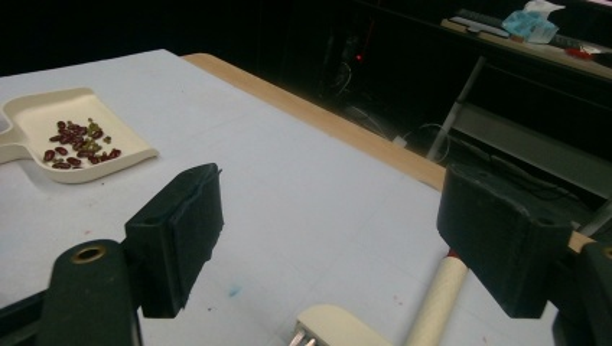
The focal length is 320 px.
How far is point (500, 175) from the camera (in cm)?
172.9
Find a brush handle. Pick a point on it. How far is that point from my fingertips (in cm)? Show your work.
Where the fingertips would meet: at (330, 191), depth ≈ 11.2 cm
Brush handle: at (439, 303), depth ≈ 25.2 cm
Forward = object depth - fingertip depth = 25.2 - 11.2 = 14.0 cm
Right of the fingertips ≈ 9.9 cm
Down from the fingertips ≈ 9.9 cm
Total distance = √(forward² + right² + down²) = √(14.0² + 9.9² + 9.9²) = 19.8 cm
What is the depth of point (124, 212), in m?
0.29
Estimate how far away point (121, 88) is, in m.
0.47
